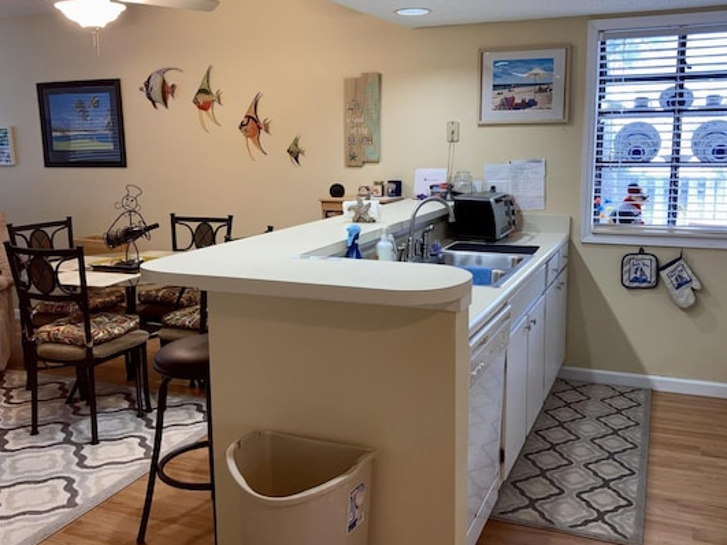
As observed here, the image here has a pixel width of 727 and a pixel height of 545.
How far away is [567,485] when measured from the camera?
2.92 metres

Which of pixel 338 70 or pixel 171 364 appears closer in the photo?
pixel 171 364

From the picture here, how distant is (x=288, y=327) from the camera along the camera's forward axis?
1.99 m

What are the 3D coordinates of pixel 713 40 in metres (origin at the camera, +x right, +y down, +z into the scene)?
(1.92, -1.27, 3.65)

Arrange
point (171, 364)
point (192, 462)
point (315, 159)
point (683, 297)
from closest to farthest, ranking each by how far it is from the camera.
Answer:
point (171, 364), point (192, 462), point (683, 297), point (315, 159)

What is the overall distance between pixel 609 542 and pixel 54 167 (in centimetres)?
480

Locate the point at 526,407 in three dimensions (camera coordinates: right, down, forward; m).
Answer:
(0.72, 0.59, 3.00)

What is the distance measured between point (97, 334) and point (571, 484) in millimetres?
2372

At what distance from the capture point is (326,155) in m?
4.54

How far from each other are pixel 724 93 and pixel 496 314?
2.30 m

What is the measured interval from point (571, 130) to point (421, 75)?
3.22 ft

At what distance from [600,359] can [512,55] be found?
6.25 ft

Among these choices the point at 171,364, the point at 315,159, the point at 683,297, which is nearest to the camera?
the point at 171,364

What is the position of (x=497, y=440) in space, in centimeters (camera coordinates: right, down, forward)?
(49, 62, 252)

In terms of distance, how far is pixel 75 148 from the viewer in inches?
209

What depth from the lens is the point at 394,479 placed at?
76.0 inches

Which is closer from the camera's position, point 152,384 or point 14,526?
point 14,526

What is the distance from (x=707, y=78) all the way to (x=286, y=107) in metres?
2.57

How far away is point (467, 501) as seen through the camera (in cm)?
210

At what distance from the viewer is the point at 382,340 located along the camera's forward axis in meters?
1.88

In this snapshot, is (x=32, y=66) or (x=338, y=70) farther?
(x=32, y=66)

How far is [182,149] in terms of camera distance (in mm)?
4945

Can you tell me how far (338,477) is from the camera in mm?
1836
